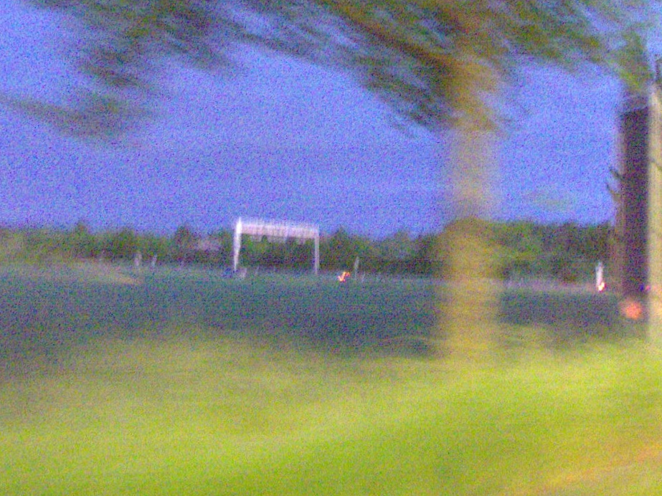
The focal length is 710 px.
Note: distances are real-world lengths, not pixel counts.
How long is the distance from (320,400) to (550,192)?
10291 millimetres

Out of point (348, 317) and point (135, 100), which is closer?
point (135, 100)

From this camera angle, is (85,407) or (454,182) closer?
(454,182)

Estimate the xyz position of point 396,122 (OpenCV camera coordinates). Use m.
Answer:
(0.91, -1.64, 9.71)

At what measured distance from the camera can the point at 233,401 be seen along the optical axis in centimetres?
1436

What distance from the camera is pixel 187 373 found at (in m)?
18.9

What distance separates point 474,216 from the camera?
5.96 metres

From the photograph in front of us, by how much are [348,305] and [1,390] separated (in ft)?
123

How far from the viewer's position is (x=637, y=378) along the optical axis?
5882 millimetres

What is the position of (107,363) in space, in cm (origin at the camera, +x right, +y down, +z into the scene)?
(-627, 313, 2051)

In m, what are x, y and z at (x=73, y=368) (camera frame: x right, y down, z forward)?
(-6.79, 3.10, 19.36)

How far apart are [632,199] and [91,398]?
1136cm

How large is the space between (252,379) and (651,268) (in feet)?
35.7

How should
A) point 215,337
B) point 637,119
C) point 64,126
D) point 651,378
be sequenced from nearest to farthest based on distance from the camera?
1. point 651,378
2. point 64,126
3. point 637,119
4. point 215,337

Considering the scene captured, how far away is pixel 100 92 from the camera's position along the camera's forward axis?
6.69 metres

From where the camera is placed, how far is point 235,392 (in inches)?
639

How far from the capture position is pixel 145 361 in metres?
21.0

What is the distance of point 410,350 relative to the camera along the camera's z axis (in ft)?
80.2

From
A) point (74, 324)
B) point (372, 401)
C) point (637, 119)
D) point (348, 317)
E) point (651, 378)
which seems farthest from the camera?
point (348, 317)

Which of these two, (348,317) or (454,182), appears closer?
(454,182)

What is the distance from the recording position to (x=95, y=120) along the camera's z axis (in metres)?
7.18

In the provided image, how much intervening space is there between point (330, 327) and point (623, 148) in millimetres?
24258

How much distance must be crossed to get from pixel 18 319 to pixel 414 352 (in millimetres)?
23110
